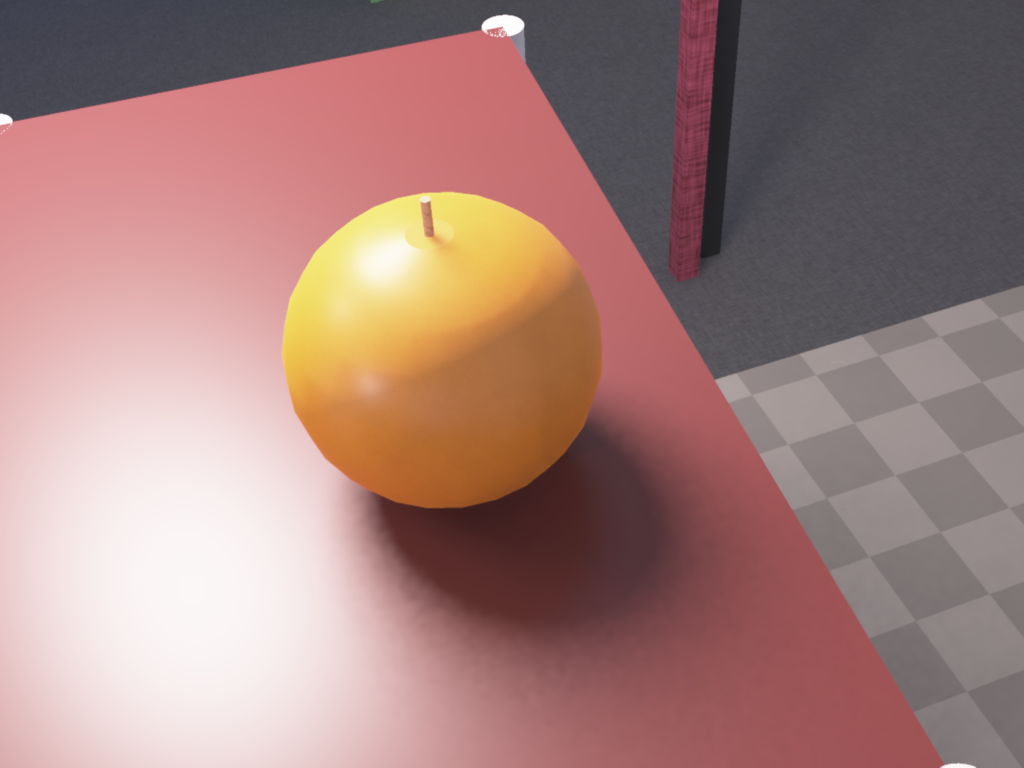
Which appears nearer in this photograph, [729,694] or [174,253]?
[729,694]

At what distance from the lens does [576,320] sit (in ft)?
0.971

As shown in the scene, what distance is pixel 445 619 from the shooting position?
0.305m

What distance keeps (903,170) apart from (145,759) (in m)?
1.952

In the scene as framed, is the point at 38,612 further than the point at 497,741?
Yes

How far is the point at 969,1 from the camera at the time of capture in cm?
241.7

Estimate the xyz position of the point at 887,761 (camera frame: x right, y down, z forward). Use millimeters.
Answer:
(83, 83, 272)

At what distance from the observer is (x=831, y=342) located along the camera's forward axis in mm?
1759

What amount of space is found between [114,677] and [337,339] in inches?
3.90

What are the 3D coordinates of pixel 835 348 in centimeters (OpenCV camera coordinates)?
(21.3, -2.3, 81.5)

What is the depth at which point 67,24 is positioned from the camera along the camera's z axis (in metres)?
2.540

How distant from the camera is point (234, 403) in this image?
36.2cm

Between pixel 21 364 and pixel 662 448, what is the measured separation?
197 millimetres

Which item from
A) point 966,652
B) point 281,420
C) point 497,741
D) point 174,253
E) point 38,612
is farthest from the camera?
point 966,652

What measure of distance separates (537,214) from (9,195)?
7.50 inches

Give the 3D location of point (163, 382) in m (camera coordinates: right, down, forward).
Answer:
(-0.104, 0.000, 0.370)

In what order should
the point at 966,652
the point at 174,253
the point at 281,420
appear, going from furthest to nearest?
1. the point at 966,652
2. the point at 174,253
3. the point at 281,420

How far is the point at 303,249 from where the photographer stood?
41.2 centimetres

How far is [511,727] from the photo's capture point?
0.283m

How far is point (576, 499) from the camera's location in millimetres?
330

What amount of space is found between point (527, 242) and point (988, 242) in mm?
1768

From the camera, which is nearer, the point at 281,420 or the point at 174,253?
the point at 281,420

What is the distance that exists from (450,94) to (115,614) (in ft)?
0.813
